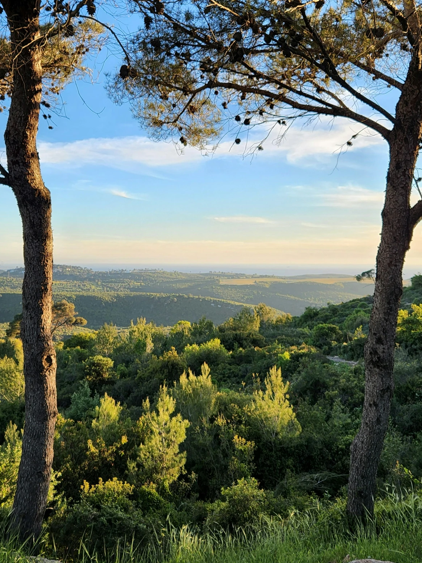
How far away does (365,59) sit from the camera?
482cm

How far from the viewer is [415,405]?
34.7 ft

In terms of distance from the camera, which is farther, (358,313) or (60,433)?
(358,313)

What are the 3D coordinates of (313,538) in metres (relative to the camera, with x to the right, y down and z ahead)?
(1.10, 2.76, 4.45)

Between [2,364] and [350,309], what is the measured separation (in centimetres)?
2289

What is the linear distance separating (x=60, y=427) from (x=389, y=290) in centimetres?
944

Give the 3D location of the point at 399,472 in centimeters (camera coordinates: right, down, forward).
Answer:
(304, 307, 666)

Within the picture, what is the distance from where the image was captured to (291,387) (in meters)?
13.9

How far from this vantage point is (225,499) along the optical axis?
7.96 m

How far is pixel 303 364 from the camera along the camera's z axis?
16.2m

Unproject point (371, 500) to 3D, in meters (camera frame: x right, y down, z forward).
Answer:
(1.78, 2.43, 4.59)

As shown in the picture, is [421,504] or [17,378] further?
[17,378]

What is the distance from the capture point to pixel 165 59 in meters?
4.57

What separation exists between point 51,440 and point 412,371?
11242mm

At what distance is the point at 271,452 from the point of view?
32.3 ft

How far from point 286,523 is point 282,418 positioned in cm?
486

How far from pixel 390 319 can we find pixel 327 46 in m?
3.11

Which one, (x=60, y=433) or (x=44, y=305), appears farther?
(x=60, y=433)

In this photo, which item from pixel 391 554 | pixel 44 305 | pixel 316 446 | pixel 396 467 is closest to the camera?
pixel 391 554

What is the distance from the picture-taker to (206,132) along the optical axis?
18.9 feet

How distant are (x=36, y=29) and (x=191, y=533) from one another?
6113mm

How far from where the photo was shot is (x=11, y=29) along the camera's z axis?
4.05 metres

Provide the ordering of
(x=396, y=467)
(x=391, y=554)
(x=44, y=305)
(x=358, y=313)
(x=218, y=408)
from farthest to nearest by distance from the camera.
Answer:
(x=358, y=313)
(x=218, y=408)
(x=396, y=467)
(x=44, y=305)
(x=391, y=554)
